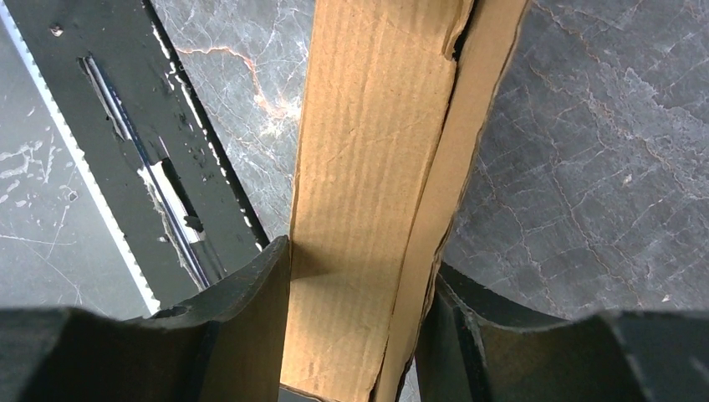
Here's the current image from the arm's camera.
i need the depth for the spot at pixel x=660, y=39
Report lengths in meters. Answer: 0.188
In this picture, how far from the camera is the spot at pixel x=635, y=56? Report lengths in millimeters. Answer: 192
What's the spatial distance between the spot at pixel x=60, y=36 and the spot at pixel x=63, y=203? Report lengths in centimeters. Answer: 13.7
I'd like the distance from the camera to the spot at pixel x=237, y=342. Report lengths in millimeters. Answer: 72
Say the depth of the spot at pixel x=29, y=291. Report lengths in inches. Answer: 13.4
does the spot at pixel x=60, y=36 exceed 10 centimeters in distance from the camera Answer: yep
